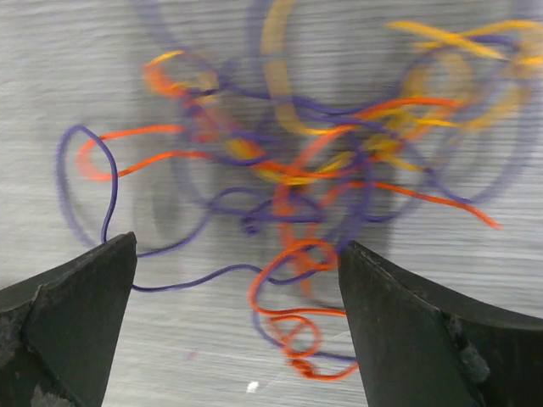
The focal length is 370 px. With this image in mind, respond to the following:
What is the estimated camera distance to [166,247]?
0.538 ft

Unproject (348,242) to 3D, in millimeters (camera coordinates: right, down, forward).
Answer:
(30, 15, 147)

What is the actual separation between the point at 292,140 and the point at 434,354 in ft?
0.289

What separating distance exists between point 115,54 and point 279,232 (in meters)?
0.096

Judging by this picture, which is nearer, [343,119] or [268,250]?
[343,119]

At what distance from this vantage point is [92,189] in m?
0.158

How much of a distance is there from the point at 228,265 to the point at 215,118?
6.5 centimetres

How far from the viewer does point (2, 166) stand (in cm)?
15.8

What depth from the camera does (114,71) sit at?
139 mm

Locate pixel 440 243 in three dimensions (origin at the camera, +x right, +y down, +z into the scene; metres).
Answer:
(0.067, 0.016, 0.151)

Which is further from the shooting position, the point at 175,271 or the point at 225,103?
the point at 175,271

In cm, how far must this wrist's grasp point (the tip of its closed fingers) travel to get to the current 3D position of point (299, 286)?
3.7

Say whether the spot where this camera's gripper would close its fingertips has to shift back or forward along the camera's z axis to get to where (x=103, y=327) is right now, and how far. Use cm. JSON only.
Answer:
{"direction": "back", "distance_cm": 3.6}

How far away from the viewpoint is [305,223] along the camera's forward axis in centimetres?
15.3

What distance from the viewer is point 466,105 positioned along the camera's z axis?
132 millimetres

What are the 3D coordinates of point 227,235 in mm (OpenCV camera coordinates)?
(-19, 14, 159)

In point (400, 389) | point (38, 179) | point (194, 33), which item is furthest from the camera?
point (38, 179)

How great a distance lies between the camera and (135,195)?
15.7 cm

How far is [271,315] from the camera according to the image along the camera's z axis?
17.1 cm

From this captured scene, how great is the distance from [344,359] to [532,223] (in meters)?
0.096

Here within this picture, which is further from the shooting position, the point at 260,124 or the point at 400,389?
the point at 260,124

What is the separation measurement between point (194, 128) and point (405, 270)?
92 millimetres

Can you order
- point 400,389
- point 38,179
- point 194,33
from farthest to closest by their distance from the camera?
point 38,179 → point 194,33 → point 400,389

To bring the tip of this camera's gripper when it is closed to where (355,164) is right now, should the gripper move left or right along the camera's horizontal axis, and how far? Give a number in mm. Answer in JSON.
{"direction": "right", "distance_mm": 47}

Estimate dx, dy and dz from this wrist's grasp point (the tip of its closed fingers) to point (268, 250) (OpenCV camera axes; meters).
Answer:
(0.014, 0.003, 0.011)

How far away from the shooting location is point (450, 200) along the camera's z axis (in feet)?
0.473

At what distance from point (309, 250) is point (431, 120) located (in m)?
0.068
